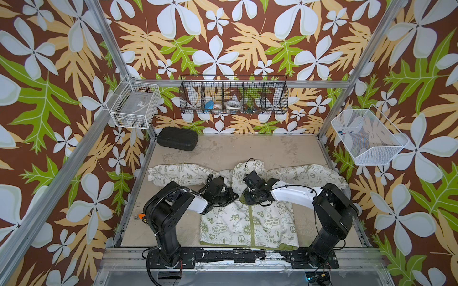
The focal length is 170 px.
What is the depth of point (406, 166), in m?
0.649
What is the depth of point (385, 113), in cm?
75.0
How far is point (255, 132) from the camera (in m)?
1.273
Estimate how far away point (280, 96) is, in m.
0.996
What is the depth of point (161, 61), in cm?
87.8
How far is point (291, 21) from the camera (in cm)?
74.6
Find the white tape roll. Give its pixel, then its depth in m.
(230, 104), 1.001 m
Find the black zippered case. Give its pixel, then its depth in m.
(182, 139), 1.140 m
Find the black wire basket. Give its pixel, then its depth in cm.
(268, 94), 99.4 cm
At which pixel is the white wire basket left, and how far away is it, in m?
(135, 104), 0.880 m
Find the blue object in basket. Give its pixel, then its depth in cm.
(209, 105), 94.7 cm
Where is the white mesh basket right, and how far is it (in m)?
(370, 139), 0.828 m
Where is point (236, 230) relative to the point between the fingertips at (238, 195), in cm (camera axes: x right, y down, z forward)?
-1.6, 14.0, -10.7
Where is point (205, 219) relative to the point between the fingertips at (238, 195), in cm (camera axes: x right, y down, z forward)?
-16.5, 9.8, -7.8
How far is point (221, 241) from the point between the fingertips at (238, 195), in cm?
23.9
